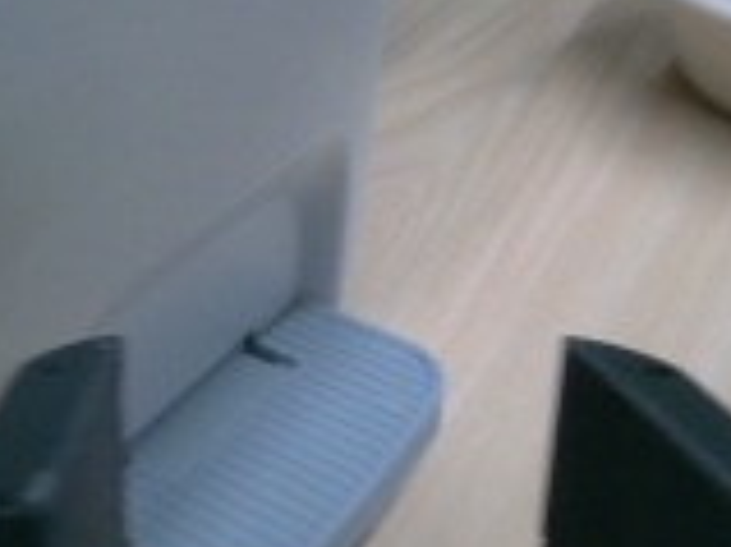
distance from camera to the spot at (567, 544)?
About 4.3 inches.
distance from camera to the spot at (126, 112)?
About 5.7 inches.
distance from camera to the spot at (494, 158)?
About 11.9 inches.
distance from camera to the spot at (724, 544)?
About 3.0 inches.
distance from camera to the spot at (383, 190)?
About 11.4 inches.
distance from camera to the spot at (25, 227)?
About 5.4 inches.
